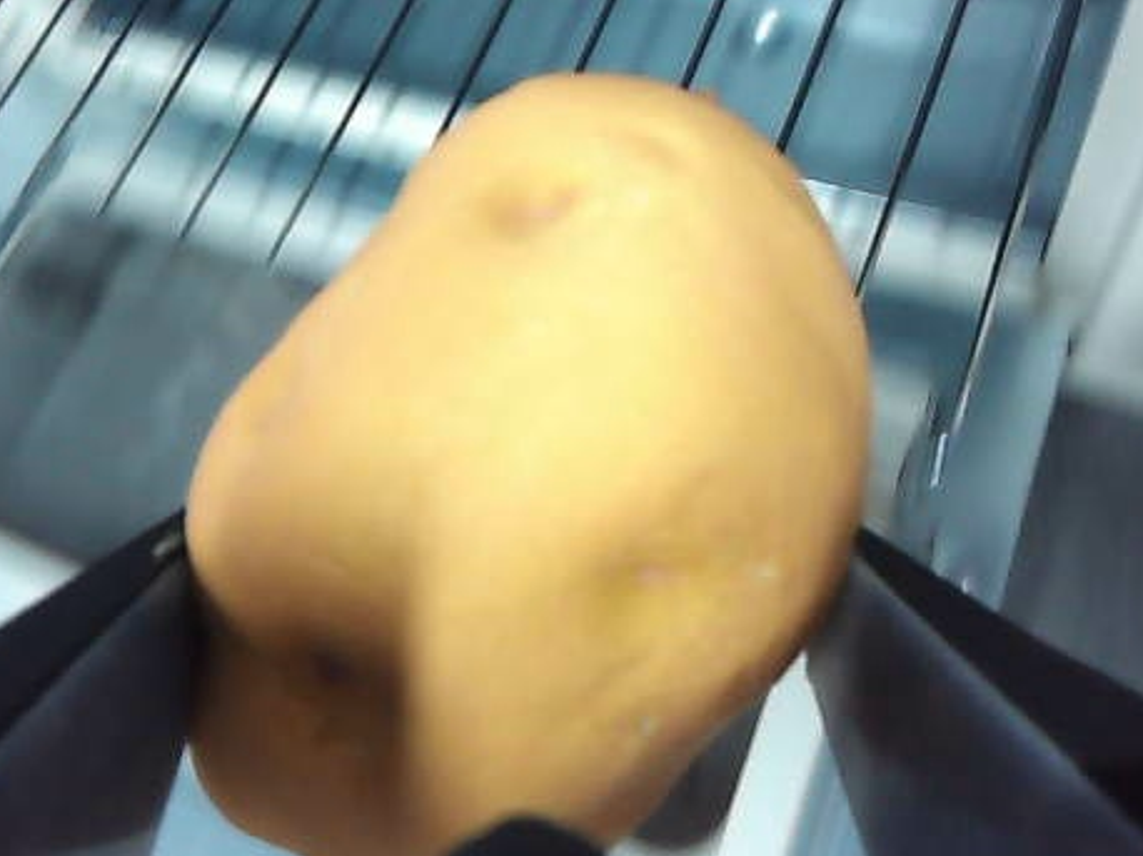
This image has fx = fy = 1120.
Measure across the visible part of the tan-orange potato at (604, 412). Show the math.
Real span ≈ 8.1 cm
Opposite edges: (264, 837), (795, 175)
Apparent span = √((795 − 264)² + (837 − 175)²) = 849 px
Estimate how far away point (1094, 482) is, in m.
0.248
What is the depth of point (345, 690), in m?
0.096
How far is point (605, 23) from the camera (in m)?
0.307
